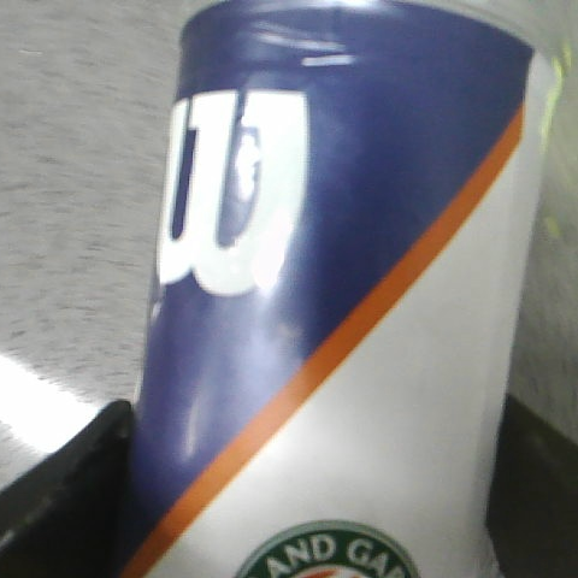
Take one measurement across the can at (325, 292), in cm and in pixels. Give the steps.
Actual span ≈ 6.1 cm
Opposite edges: (156, 272), (516, 315)
Span in pixels = sqrt((516 - 156)^2 + (315 - 272)^2) = 363 px
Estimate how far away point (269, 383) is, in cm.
8.6
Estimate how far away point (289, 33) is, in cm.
8.3
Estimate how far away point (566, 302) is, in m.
0.254
